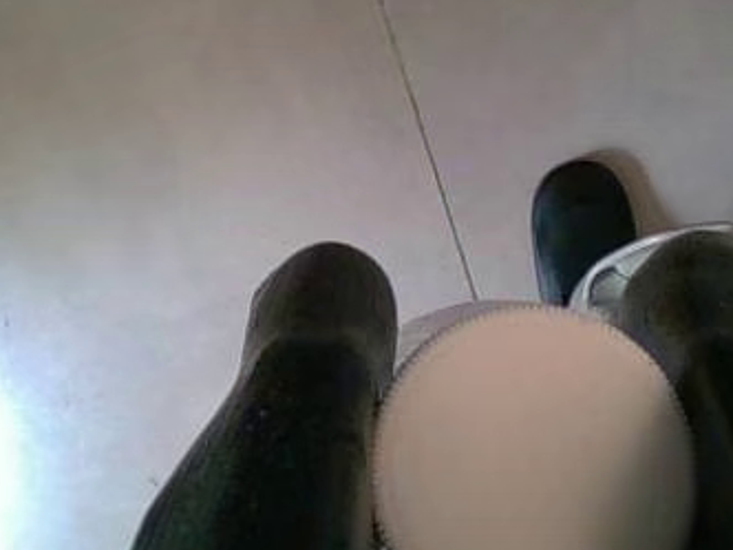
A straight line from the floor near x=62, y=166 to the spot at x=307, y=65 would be 0.204 m long.
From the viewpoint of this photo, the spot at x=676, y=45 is 0.596 m away.
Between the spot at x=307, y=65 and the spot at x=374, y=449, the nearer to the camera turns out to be the spot at x=374, y=449.
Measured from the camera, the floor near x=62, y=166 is 0.696 m away.
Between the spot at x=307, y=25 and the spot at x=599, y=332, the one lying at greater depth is the spot at x=307, y=25.
